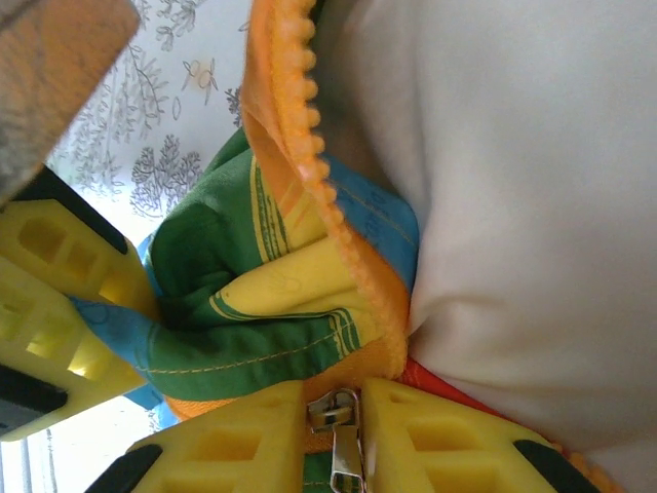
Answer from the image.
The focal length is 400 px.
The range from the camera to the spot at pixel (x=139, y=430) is 15 centimetres.
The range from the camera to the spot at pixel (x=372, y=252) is 8 centimetres.
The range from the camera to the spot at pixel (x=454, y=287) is 7 centimetres.
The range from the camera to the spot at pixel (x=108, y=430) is 16 centimetres.
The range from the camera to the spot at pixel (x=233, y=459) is 7 centimetres.
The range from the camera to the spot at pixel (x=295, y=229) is 9 centimetres.
